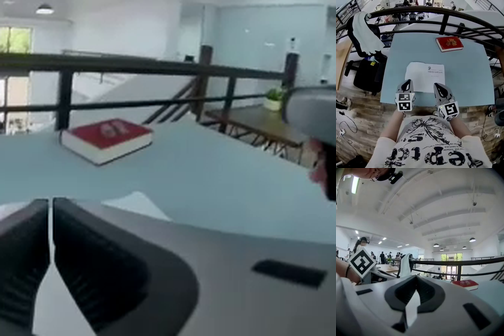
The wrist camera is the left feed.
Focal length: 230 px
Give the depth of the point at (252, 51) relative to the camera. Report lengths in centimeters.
Depth: 474.0 centimeters.
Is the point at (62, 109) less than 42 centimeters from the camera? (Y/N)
N
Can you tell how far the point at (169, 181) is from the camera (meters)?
0.612 meters from the camera.
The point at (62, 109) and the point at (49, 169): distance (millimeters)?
I'd say 500 millimeters.
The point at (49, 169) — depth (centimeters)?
Its depth is about 51.5 centimeters.
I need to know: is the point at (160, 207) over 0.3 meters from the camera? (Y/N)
Y
